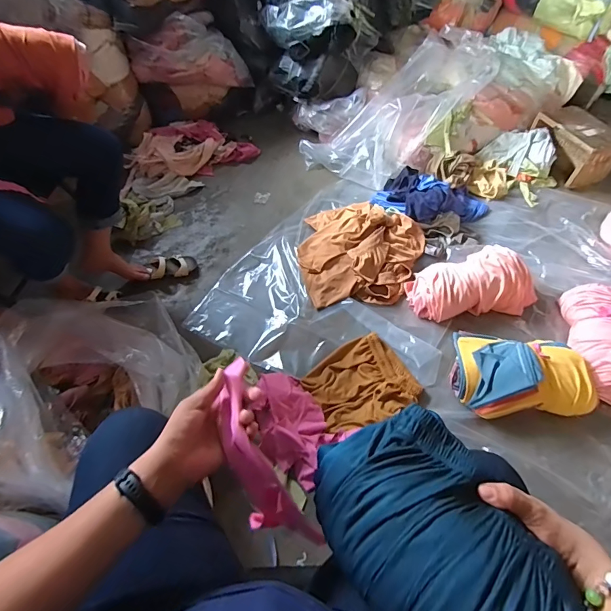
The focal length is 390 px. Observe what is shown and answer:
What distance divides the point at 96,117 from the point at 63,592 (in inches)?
68.81

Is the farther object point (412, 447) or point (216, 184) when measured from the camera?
point (216, 184)

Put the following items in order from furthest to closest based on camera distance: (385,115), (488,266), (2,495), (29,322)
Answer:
(385,115), (488,266), (29,322), (2,495)

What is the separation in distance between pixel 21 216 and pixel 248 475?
1.151 m

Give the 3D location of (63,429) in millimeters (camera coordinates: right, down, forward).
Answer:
(-556, 282, 907)

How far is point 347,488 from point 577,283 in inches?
48.50

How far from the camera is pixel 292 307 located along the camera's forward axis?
1.228 meters

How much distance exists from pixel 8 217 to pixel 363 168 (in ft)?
4.175

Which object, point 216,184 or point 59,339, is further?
point 216,184

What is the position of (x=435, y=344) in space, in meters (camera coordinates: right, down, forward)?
(0.393, 0.114, 1.182)

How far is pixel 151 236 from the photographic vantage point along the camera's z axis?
1416 millimetres

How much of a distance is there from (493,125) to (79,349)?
176.9cm

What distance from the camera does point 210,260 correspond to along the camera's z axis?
4.507 feet

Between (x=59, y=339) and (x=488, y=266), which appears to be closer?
(x=59, y=339)

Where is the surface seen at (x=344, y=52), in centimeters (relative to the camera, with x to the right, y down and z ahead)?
(16.9, -109.4, 158.2)

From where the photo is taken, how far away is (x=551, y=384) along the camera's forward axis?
1.003m

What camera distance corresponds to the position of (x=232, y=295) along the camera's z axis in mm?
1288

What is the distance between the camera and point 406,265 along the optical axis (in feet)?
4.266

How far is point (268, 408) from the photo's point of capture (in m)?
0.989

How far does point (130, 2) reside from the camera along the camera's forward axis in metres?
1.471

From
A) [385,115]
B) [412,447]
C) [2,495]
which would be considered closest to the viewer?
[412,447]

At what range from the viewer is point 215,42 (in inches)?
63.67

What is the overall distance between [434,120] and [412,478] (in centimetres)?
152.9
